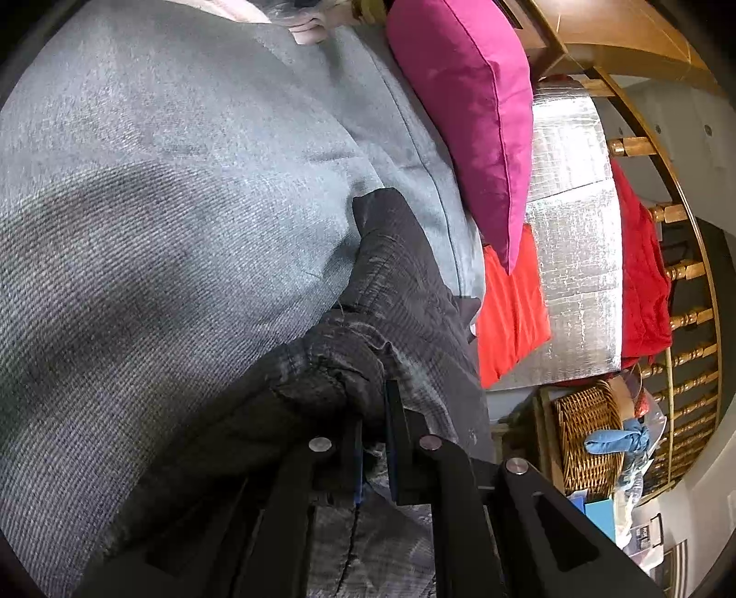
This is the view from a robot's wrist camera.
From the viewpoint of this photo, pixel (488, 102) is 183 millimeters away.
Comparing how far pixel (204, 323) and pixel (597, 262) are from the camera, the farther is pixel (597, 262).
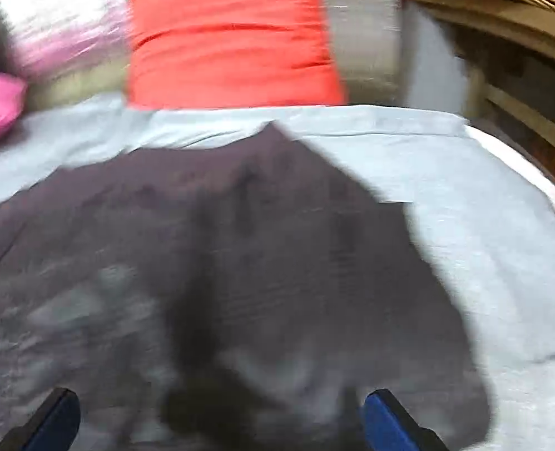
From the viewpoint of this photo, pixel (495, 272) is 238 millimeters away.
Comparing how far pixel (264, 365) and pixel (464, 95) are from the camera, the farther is pixel (464, 95).
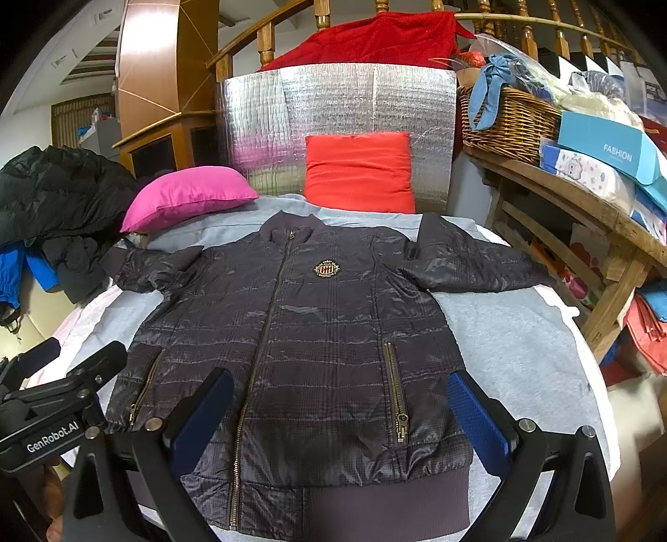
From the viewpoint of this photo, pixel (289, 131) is 876 millimeters away.
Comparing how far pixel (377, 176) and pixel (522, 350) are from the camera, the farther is pixel (377, 176).
